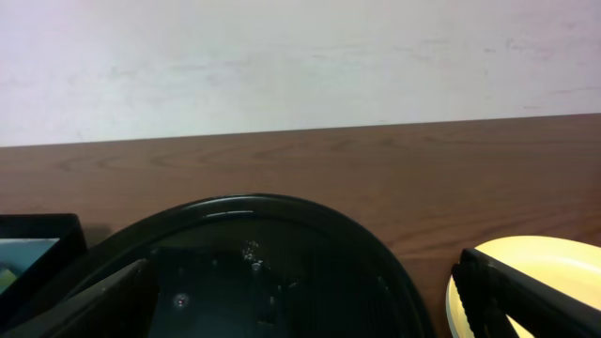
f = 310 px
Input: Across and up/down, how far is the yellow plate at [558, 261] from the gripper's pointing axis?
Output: right 23.3 centimeters / down 11.8 centimeters
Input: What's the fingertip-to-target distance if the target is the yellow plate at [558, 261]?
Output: 29.6 centimeters
